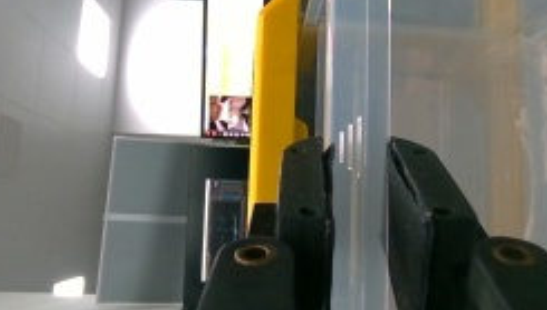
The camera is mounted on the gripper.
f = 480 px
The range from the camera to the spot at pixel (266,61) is 0.6 ft.
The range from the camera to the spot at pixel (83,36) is 10.8 ft.
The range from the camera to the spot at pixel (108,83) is 11.6 ft.
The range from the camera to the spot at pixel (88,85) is 10.9 ft.
